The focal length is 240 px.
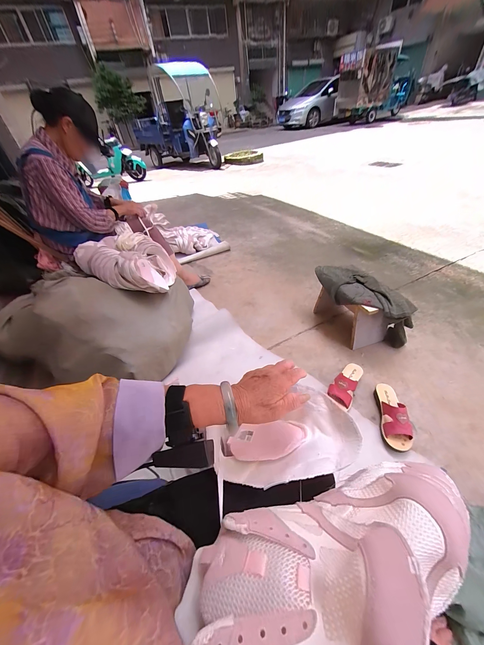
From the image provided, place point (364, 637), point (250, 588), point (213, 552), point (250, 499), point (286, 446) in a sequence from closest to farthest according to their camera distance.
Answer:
point (364, 637) < point (250, 588) < point (213, 552) < point (250, 499) < point (286, 446)

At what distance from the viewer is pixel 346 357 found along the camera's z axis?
1013 mm

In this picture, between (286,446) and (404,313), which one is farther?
(404,313)

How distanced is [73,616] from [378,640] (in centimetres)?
19.2

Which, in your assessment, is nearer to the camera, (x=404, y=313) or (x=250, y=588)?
(x=250, y=588)

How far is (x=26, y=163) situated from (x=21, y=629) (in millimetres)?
1311

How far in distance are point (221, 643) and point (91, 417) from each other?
0.213 metres

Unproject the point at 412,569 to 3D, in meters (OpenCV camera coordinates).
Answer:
(0.124, 0.180, 0.176)

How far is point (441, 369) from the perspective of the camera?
0.948 metres

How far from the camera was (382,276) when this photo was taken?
1.495 m

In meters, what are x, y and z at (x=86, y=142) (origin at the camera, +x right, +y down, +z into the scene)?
(-0.686, -0.792, 1.061)

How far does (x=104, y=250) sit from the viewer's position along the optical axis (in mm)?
1044

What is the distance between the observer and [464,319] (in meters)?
1.197

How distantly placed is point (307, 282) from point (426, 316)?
611 mm

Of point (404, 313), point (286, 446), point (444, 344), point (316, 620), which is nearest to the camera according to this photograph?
point (316, 620)

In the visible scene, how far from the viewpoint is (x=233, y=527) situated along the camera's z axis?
25.6cm

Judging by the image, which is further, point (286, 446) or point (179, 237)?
point (179, 237)

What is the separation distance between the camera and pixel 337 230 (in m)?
2.111

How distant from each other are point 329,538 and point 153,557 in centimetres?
18.8

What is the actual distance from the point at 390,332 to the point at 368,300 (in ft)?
0.826

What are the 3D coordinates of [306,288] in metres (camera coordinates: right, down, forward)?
(0.375, -0.196, 1.409)

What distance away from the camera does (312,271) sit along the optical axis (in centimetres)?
150.5

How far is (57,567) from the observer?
16.6 cm
